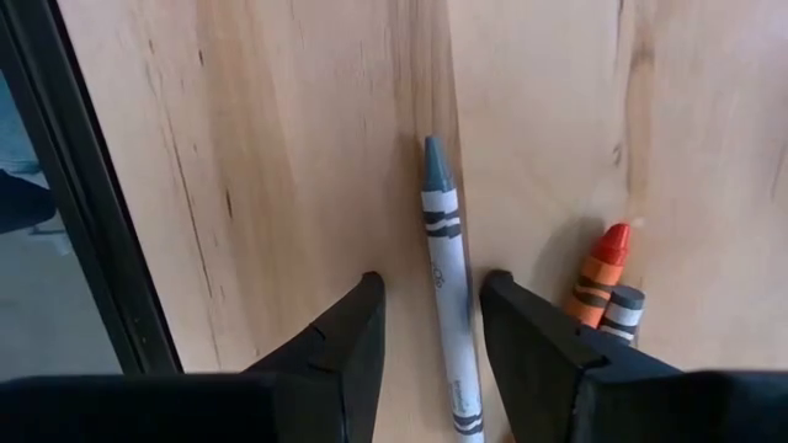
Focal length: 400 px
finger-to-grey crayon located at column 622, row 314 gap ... 2 inches
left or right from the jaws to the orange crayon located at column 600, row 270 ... Right
